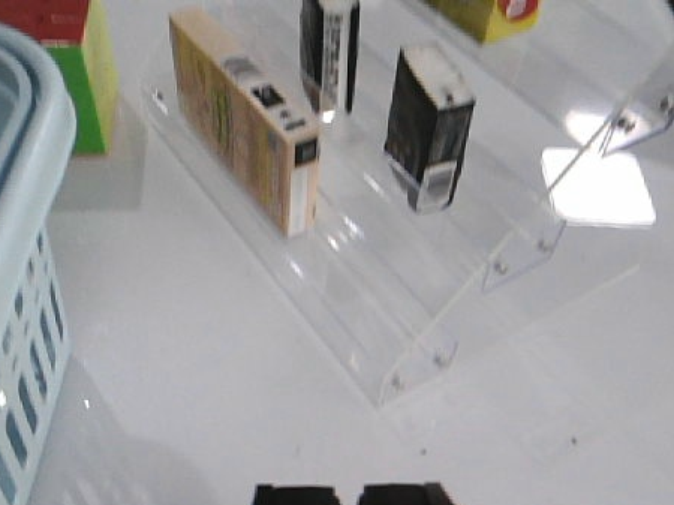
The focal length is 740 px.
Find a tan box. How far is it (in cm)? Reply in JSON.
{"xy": [243, 120], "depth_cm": 46.5}
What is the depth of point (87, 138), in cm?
51.9
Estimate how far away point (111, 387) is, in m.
0.422
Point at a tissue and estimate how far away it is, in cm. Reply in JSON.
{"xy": [429, 146], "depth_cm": 37.7}
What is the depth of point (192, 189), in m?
0.521
